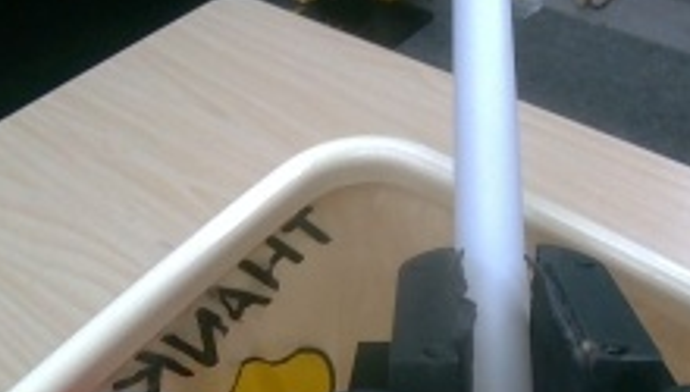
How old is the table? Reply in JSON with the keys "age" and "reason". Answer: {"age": null, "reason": "The table's age can't be told from a photo."}
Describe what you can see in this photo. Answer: Two black gripper jaws are on either side of a long, pale rod. Behind them is a cream-coloured tray or container with a raised rim, dark lettering and a yellow shape, on a light wooden table. The area beyond the table is dark.
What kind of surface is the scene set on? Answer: It is set on a table with a light wood-grain top.
Estimate the camera's range to the tube @ (487,114). Report lengths in inches. No need to be exact. Answer: 5 in
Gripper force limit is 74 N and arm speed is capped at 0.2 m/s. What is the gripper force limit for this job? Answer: The gripper force limit is 74 N.
